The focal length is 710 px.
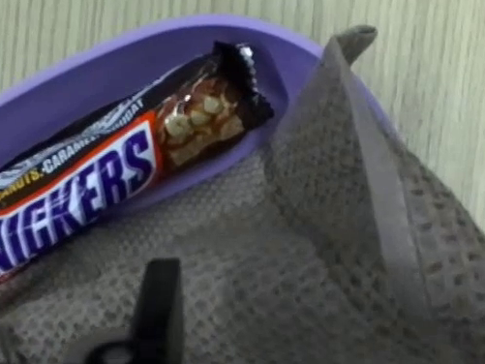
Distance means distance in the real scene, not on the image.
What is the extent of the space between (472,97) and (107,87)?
5.04 inches

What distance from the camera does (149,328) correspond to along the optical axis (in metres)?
0.120

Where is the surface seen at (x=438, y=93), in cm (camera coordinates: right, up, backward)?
(7.0, 3.1, -25.3)

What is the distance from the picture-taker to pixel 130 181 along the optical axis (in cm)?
21.7

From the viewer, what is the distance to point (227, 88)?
222mm

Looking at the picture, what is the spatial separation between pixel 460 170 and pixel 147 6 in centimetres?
12.6

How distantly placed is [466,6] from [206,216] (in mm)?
120

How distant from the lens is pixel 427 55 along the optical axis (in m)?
0.254

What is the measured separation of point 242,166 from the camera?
23.9cm

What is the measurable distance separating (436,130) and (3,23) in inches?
6.27

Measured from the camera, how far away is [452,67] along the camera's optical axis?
253mm

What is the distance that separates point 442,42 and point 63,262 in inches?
6.01

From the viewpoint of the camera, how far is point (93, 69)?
22.7 cm

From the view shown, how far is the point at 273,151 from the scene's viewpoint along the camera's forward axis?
233mm

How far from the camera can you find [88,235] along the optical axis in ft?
0.769

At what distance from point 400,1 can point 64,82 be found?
0.121 m

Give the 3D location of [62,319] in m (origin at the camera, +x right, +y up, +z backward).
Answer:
(-0.053, -0.041, -0.208)

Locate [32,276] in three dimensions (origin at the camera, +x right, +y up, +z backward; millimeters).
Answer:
(-68, -31, -229)
